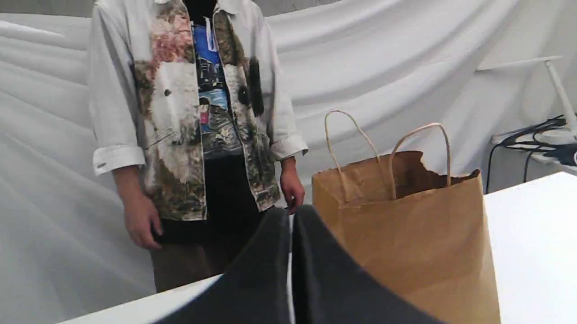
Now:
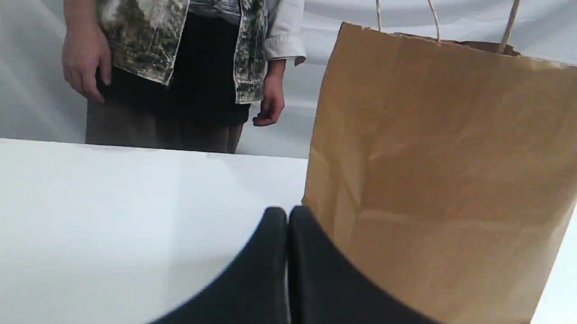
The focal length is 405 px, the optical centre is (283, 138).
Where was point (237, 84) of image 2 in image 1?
[256, 197]
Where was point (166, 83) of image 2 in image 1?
[204, 218]
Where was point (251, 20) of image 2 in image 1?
[251, 145]
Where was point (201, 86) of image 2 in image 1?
[230, 208]
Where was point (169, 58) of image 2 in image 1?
[201, 199]
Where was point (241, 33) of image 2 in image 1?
[247, 157]
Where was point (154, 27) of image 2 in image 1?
[184, 182]
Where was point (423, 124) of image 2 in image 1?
[372, 246]
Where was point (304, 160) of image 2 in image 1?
hidden
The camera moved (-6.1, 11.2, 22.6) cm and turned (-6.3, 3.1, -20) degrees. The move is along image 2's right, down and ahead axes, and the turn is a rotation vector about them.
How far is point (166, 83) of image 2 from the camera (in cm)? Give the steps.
Match in image 1: (204, 218)
Lens distortion: small
Corrected for the turn = (204, 218) rotated by (6.3, -3.1, 20) degrees = (167, 139)
Disparity in y = 139 - 83 = 56 px
Pixels from centre = 139 - 138 = 1 px
Depth = (focal length * move down - pixels from centre * move ahead) / disparity = (405 * 11.2 - 1 * 22.6) / 56 = (4536 - 22.6) / 56 = 4513.4 / 56 = 80.6 cm
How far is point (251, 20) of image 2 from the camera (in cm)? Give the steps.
Match in image 1: (251, 145)
Lens distortion: small
Corrected for the turn = (251, 145) rotated by (6.3, -3.1, 20) degrees = (236, 86)
Disparity in y = 86 - 20 = 66 px
Pixels from centre = 86 - 138 = -52 px
Depth = (focal length * move down - pixels from centre * move ahead) / disparity = (405 * 11.2 - (-52) * 22.6) / 66 = (4536 - (-1175.2)) / 66 = 5711.2 / 66 = 86.5 cm
